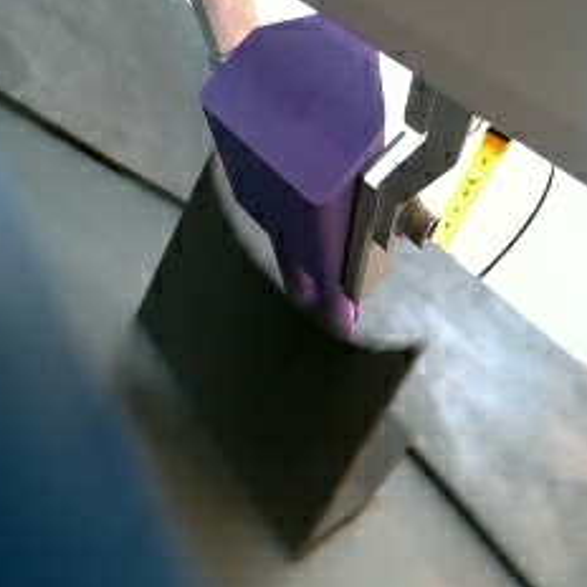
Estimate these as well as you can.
Prompt: Find the real distance, not the image one, between the surface at (115, 3) and the surface at (97, 69). Tell me briefly.
Response: Straight line: 2.6 in.

Prompt: How far does the camera sit from the surface at (115, 3)? Tell me briefly.
Response: It's about 15.3 in away.

Prompt: Can you see whether the surface at (97, 69) or the surface at (322, 213) is farther from the camera? Tell me briefly.
Response: Looks like the surface at (97, 69).

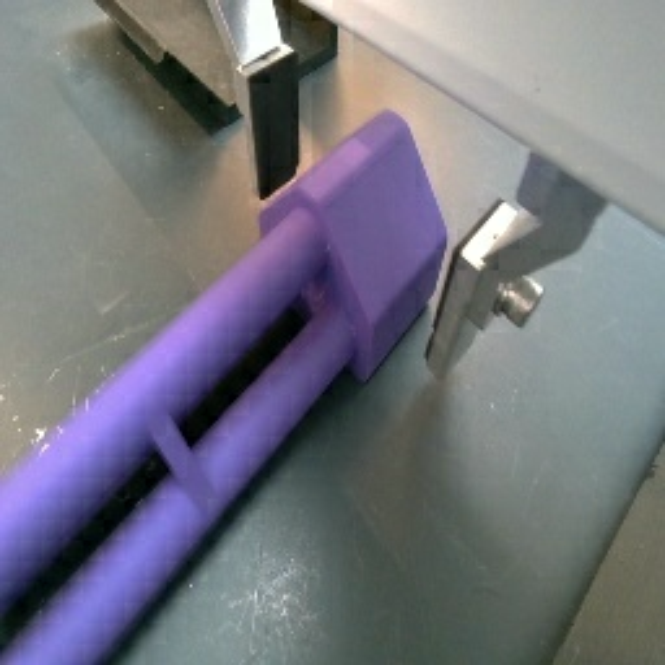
Prompt: Find the real distance, not the image one, between the surface at (76, 61) and the surface at (110, 183). Tell me briefly.
Response: Straight line: 3.7 in.

Prompt: How far does the camera sit from the surface at (76, 61)? Tell me briefly.
Response: It's about 9.2 in away.

Prompt: Can you see whether the surface at (110, 183) or the surface at (461, 590) is farther from the camera? Tell me briefly.
Response: Looks like the surface at (110, 183).

